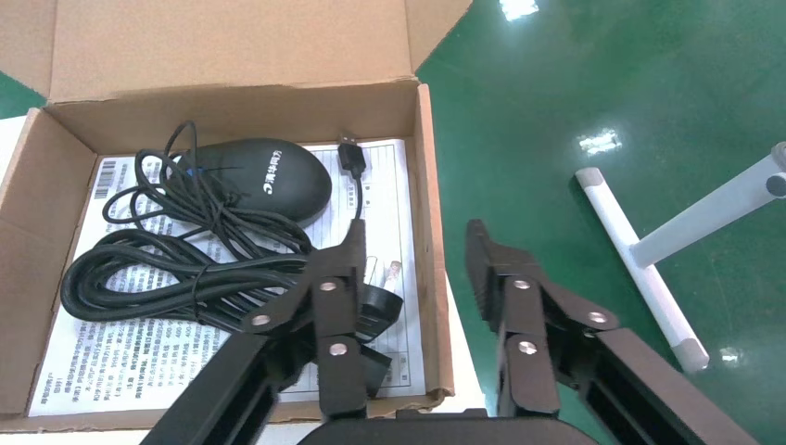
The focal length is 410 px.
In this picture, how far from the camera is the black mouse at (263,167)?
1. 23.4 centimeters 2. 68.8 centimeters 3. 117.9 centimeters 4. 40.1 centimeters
1.
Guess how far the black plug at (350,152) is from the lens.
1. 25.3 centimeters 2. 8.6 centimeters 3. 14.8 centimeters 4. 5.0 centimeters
1.
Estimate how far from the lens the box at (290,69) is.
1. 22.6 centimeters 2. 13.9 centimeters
1.
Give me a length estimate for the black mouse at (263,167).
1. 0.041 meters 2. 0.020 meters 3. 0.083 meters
3.
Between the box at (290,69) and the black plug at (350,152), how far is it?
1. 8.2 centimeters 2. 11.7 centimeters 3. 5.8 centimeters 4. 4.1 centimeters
3.
